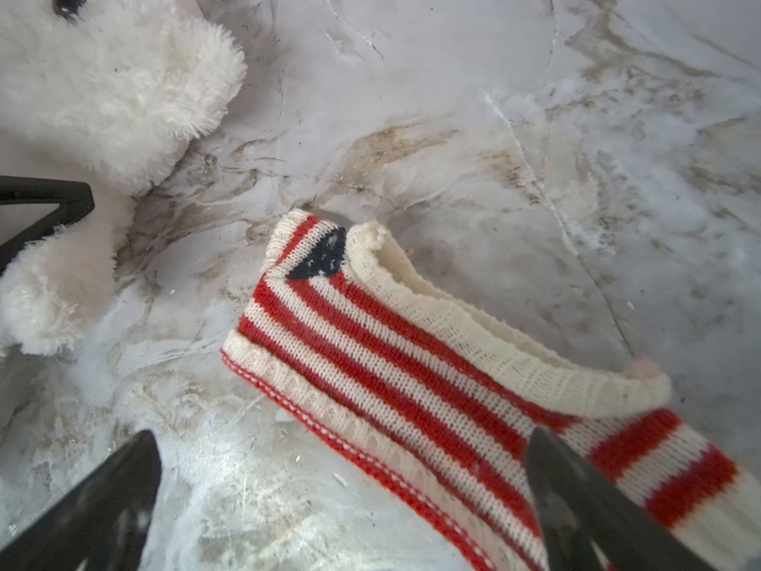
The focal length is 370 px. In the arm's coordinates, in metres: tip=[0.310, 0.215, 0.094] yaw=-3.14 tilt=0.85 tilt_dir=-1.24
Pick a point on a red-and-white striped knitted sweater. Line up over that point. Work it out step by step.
Red-and-white striped knitted sweater: at (419, 386)
Spot straight below the gripper: (396, 417)
Gap right in the picture ~ 0.010 m
Gap up in the picture ~ 0.012 m
Picture right, in the arm's axes = (cos(yaw), sin(yaw)) = (cos(-3.14), sin(-3.14)) = (-1.000, -0.002)
Picture up, in the arm's axes = (-sin(yaw), cos(yaw)) = (0.002, -1.000)
Move = gap right * picture right + gap up * picture up = 0.010 * (-1.000, -0.002) + 0.012 * (0.002, -1.000) = (-0.010, -0.012) m
Goal = tip + move = (0.310, 0.215) + (-0.010, -0.012) = (0.300, 0.203) m
Distance to move = sqrt((-0.010)**2 + (-0.012)**2) = 0.016 m
Lined up before the move (within 0.02 m)? 0.016 < 0.02, so yes
